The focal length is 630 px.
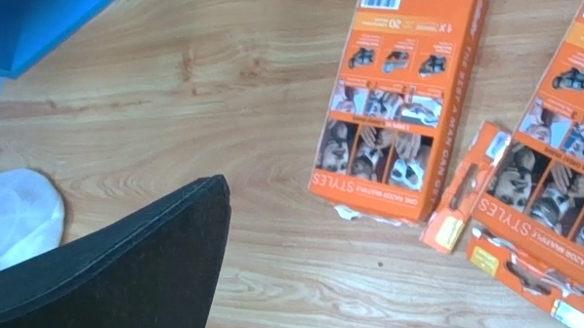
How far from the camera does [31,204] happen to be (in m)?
0.71

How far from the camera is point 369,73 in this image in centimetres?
47.8

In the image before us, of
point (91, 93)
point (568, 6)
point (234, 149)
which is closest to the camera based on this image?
point (568, 6)

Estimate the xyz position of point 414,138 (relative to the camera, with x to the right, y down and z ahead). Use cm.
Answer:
(8.8, -1.8, 44.4)

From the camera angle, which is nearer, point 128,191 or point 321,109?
point 321,109

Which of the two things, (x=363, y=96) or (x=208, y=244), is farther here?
(x=363, y=96)

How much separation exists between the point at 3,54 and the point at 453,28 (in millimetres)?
592

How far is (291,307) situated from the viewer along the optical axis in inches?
20.18

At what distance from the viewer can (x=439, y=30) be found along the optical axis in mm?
448

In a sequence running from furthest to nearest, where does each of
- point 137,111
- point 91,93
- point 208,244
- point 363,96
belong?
point 91,93, point 137,111, point 363,96, point 208,244

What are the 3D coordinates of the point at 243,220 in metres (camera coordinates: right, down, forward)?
(-0.039, 0.047, 0.561)

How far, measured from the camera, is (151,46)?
68.9 cm

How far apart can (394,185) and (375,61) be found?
0.10m

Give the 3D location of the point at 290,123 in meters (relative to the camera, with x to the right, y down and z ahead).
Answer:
(0.001, -0.035, 0.551)

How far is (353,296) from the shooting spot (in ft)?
1.57

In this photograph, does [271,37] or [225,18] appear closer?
[271,37]

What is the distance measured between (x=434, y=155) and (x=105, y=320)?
356 mm

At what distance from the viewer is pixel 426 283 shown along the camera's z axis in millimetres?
444

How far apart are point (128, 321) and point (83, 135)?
64.9 centimetres

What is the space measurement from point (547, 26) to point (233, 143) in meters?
0.30

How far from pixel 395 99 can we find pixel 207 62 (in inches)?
9.32

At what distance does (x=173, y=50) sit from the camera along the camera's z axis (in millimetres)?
666

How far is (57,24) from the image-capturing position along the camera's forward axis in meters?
0.79
